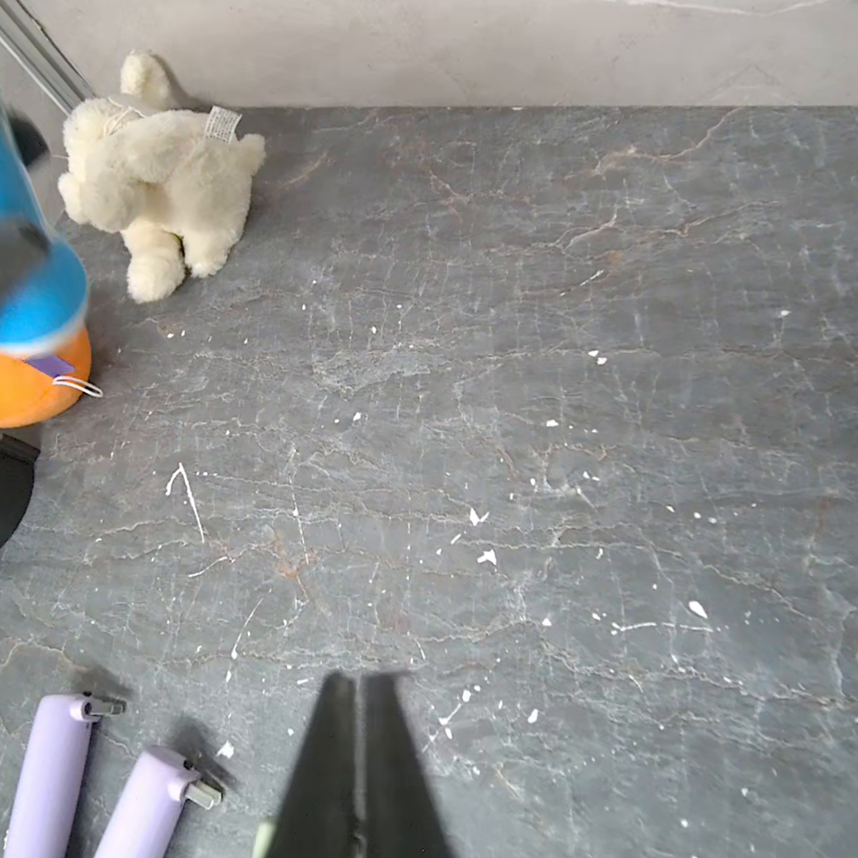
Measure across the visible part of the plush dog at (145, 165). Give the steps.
True size ≈ 21.1 cm
Edge pixels: (81, 102), (231, 250)
Size in pixels = √((231 - 81)² + (250 - 102)²) = 211 px
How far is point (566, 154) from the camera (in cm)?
46.4
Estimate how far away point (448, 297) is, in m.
0.446
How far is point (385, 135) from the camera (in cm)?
55.2
